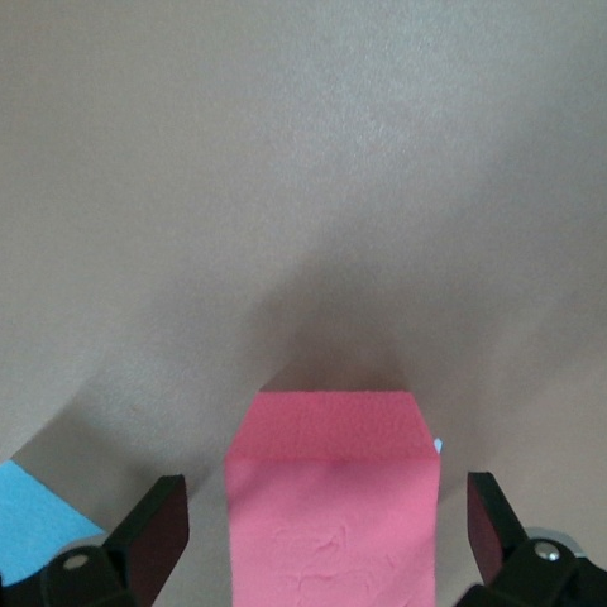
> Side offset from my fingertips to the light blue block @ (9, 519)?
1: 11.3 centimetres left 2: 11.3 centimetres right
1
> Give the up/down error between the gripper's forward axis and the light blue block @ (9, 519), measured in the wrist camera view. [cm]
1.7 centimetres down.
